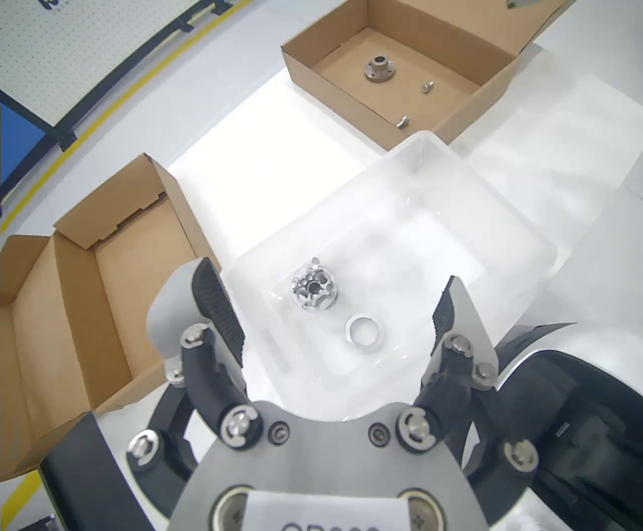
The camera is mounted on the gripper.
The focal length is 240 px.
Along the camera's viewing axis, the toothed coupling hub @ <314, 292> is 28.1 cm out.
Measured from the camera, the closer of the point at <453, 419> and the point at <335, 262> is the point at <453, 419>.
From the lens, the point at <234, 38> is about 131.9 cm away.
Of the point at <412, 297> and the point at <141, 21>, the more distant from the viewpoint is the point at <141, 21>.
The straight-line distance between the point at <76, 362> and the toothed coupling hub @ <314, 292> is 34.4 cm.
